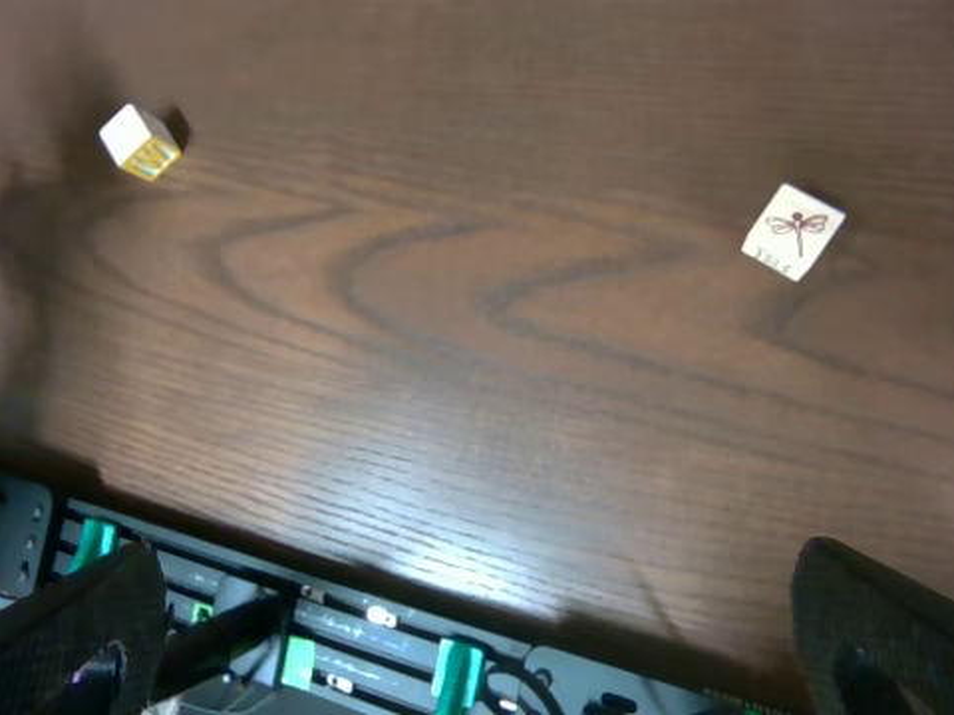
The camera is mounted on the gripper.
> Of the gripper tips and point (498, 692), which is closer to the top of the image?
the gripper tips
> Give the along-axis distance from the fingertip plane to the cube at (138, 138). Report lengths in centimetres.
34.8
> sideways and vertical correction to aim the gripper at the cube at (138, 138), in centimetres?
left by 21.0, then up by 2.8
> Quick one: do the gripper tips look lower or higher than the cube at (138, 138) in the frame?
lower
